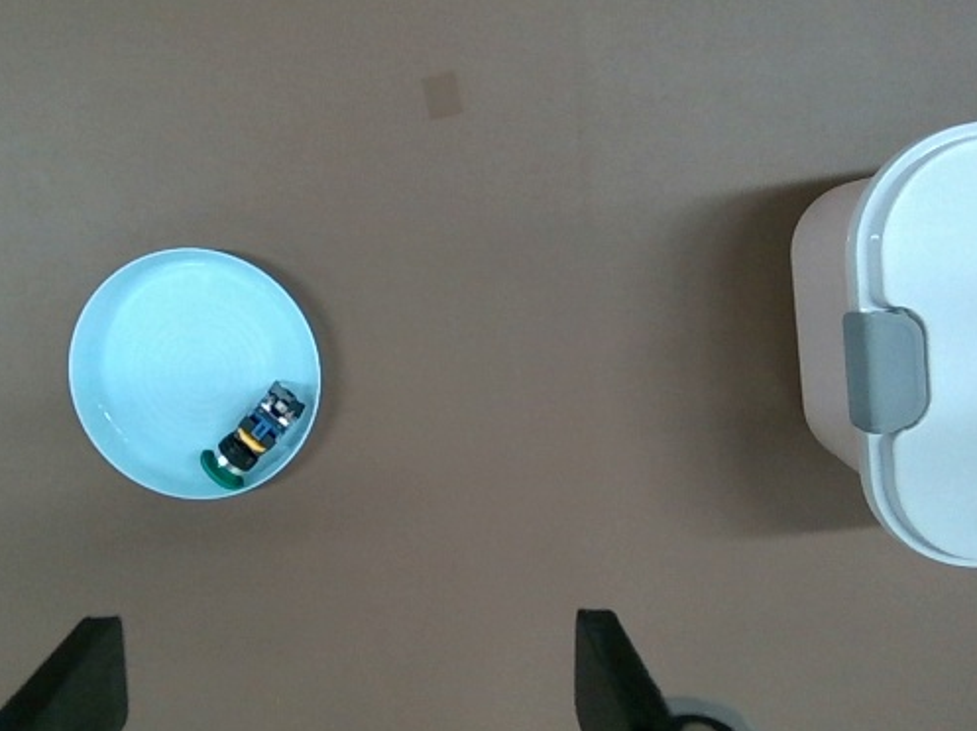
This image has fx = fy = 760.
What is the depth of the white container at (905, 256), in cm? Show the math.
Actual span ≈ 21.0 cm
Opposite edges: (909, 150), (909, 545)
Apparent span = 545 - 150 = 395 px
Depth = focal length · actual span / apparent span = 760 · 21.0 / 395 = 40.4 cm
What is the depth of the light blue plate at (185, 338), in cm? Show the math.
Actual span ≈ 18.4 cm
Opposite edges: (69, 374), (319, 374)
Apparent span = 319 - 69 = 250 px
Depth = focal length · actual span / apparent span = 760 · 18.4 / 250 = 55.9 cm
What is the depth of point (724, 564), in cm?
56.9
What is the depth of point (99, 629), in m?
0.143
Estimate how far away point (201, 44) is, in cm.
53.6
